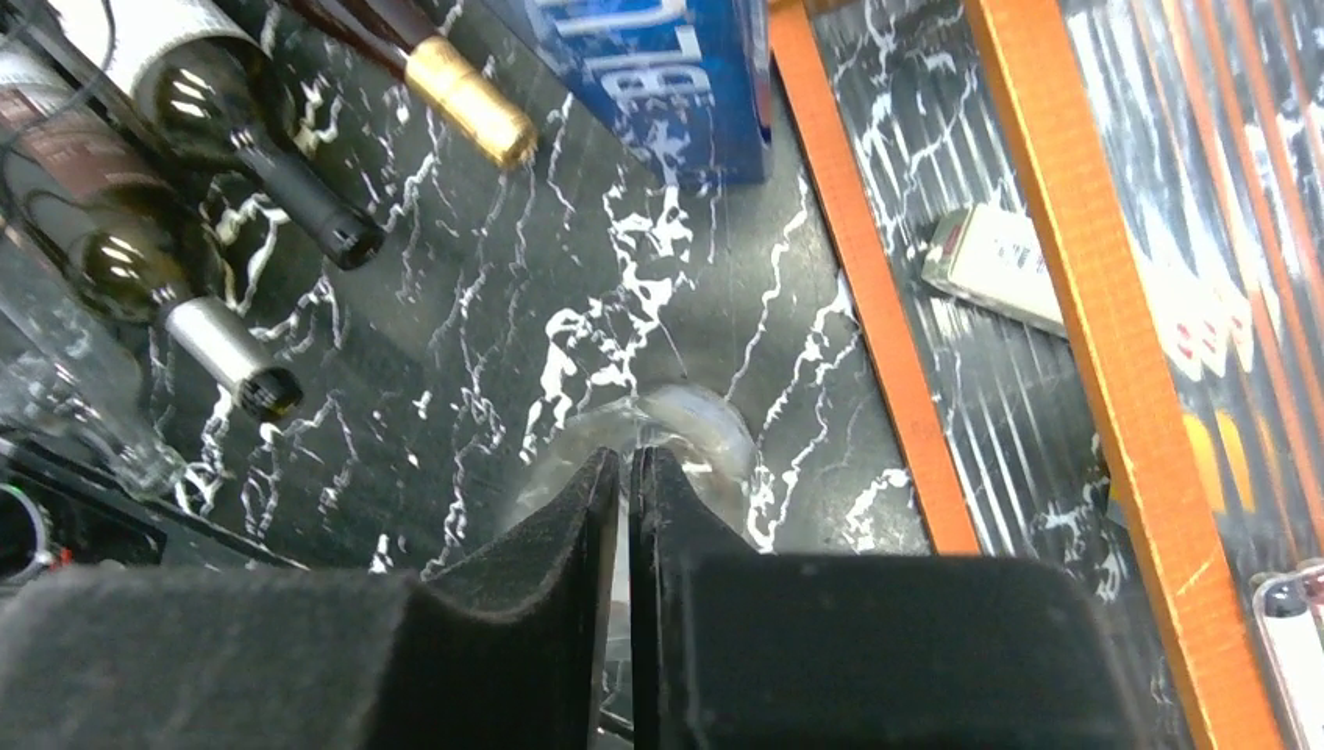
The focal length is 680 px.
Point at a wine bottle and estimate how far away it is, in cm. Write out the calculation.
Pixel: (122, 241)
Edge pixels: (77, 293), (175, 201)
Span in pixels = √((175 - 77)² + (293 - 201)²) = 134 px
Real span ≈ 6.5 cm
Depth = focal length × real span / span in pixels = 680 × 6.5 / 134 = 33.0 cm
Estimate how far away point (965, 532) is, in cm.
33.0
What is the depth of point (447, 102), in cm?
31.6
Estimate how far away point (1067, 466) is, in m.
0.339
